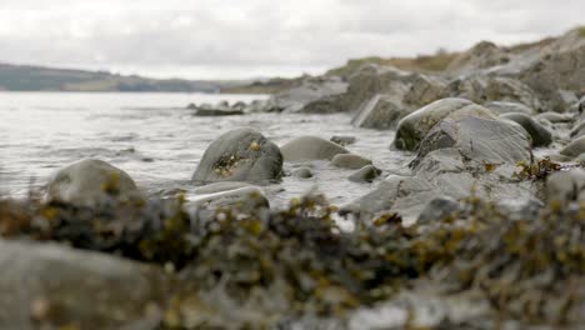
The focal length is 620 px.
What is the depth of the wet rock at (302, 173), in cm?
847.7
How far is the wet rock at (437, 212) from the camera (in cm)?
421.9
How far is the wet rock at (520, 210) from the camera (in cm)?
354.2
